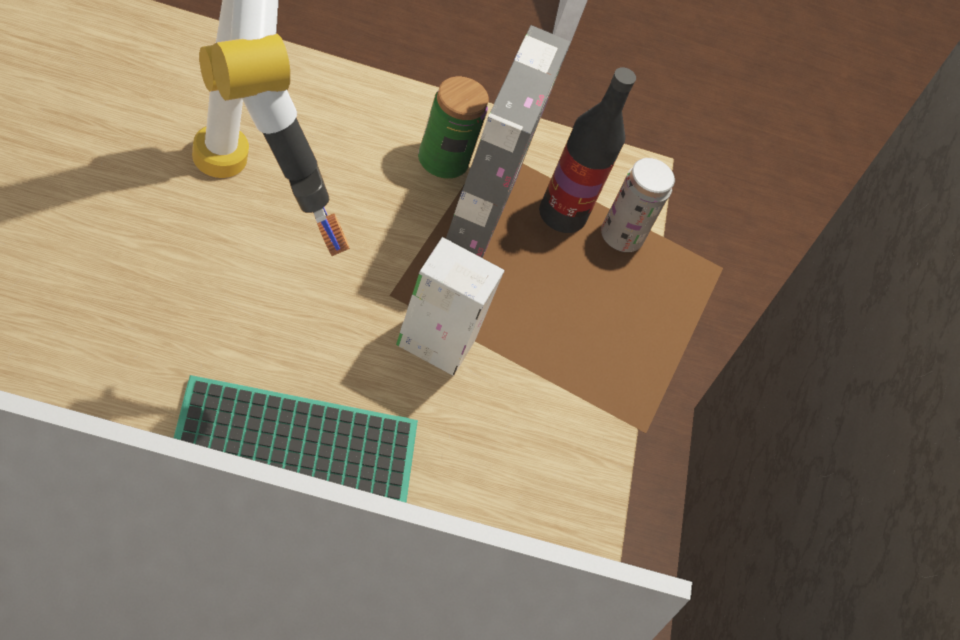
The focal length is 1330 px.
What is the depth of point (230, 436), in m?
1.676
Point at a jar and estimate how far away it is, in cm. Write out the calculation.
Position in the image: (453, 127)
Edges: (437, 175), (469, 78)
Size in the image = sqrt((469 - 437)^2 + (175 - 78)^2) = 102 px
Physical size: about 15.5 cm
Distance from the camera = focal length * physical size / size in the image = 1330 * 15.5 / 102 = 202.1 cm
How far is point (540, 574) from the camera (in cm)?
143.5
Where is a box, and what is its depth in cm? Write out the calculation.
Position in the image: (448, 306)
Edges: (414, 290), (481, 323)
Size in the image = sqrt((481 - 414)^2 + (323 - 290)^2) = 75 px
Physical size: about 9.7 cm
Distance from the camera = focal length * physical size / size in the image = 1330 * 9.7 / 75 = 172.0 cm
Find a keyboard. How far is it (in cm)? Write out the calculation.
Position in the image: (301, 435)
Edges: (183, 402), (411, 461)
Size in the image = sqrt((411 - 183)^2 + (461 - 402)^2) = 236 px
Physical size: about 29.8 cm
Distance from the camera = focal length * physical size / size in the image = 1330 * 29.8 / 236 = 167.9 cm
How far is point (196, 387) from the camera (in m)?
1.703
